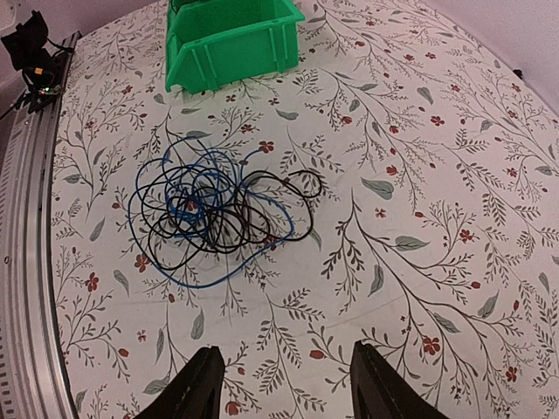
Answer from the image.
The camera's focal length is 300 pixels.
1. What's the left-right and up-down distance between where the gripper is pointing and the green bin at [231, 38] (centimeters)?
left by 5.5, then up by 13.2
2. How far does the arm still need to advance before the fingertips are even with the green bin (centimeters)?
27.8
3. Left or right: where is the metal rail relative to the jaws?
left
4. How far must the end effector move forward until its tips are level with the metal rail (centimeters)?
15.2
